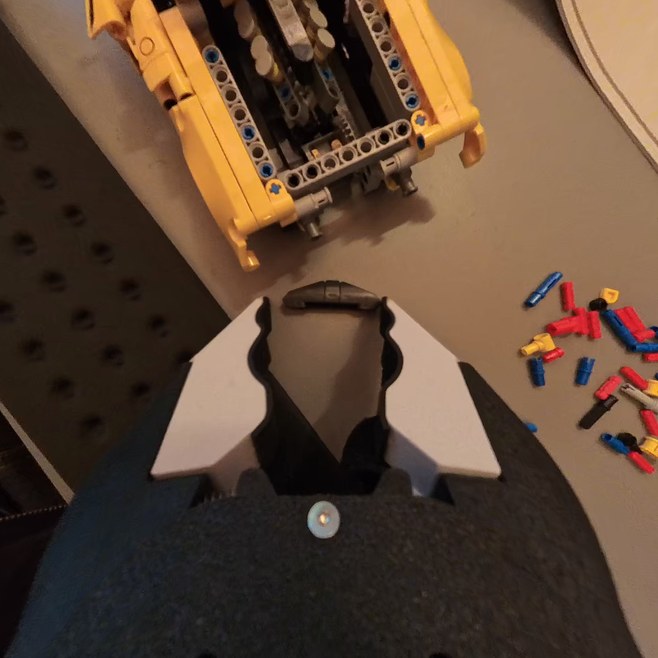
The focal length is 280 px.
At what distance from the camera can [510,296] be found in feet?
0.52

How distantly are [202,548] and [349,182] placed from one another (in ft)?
0.54

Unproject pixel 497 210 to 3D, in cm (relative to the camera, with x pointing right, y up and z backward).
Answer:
(9.5, 6.7, -15.6)

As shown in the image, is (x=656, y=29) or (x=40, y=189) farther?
(x=656, y=29)

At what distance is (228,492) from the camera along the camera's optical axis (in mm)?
67

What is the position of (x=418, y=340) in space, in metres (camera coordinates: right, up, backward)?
(0.033, -0.004, -0.101)

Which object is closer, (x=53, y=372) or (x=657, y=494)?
(x=53, y=372)

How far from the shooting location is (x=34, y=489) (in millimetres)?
148

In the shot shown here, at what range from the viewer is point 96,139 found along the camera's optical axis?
148mm

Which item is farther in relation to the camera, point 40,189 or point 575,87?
point 575,87

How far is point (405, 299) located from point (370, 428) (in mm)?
75

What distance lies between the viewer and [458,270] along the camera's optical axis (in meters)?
0.16

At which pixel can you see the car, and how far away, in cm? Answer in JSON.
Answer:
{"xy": [284, 117], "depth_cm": 13.0}

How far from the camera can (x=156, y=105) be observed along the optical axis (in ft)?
0.49

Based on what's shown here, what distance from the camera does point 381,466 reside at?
5.94 inches

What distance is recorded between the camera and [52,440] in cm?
12.3

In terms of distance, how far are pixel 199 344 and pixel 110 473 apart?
7.8 centimetres

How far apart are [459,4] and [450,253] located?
0.14m
